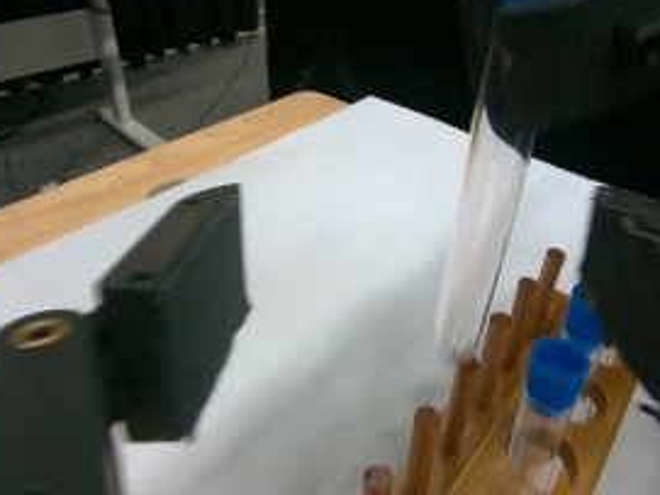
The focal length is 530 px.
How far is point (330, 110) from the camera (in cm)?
60.8
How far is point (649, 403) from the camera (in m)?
0.29
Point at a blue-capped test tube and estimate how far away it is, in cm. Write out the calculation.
Pixel: (561, 366)
Opposite edges: (520, 410), (565, 421)
Size in pixels = √((565 - 520)² + (421 - 410)²) = 46 px
Real size ≈ 1.3 cm
Depth = focal length × real size / size in pixels = 530 × 1.3 / 46 = 15.0 cm
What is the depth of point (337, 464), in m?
0.25
